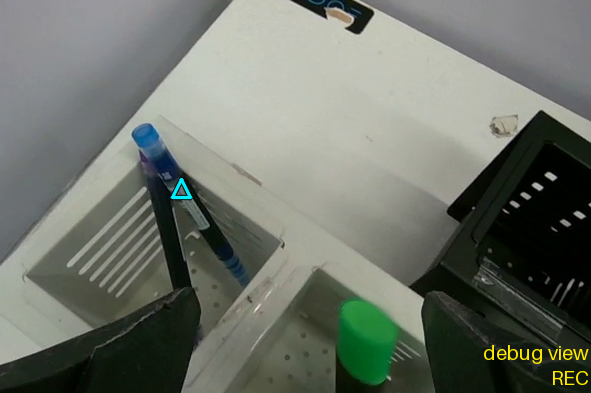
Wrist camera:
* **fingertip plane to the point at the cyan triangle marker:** 2.4 inches
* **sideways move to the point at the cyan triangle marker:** 2.3 inches left
